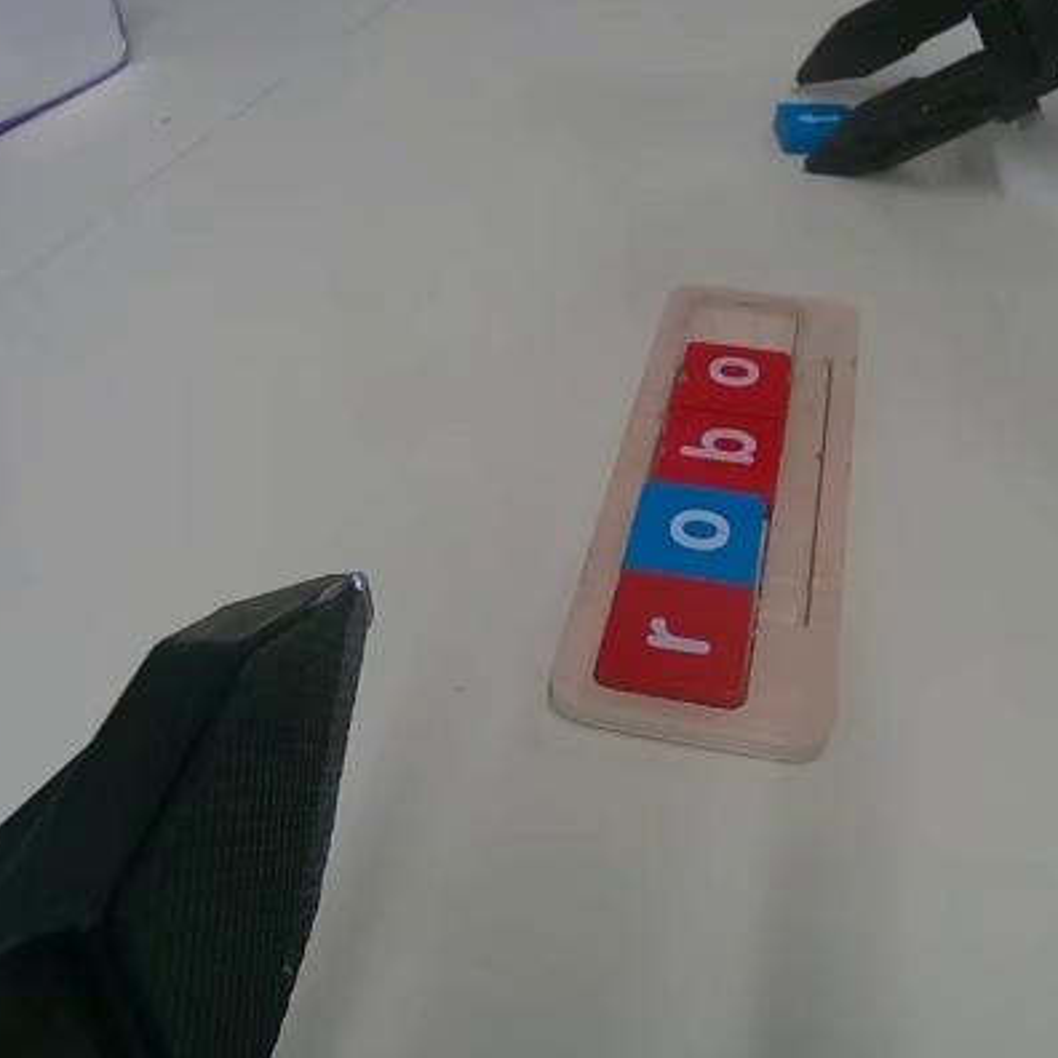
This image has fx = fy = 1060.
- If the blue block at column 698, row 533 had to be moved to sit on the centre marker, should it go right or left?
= left
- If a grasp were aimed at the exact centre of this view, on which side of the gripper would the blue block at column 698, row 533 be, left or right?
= right
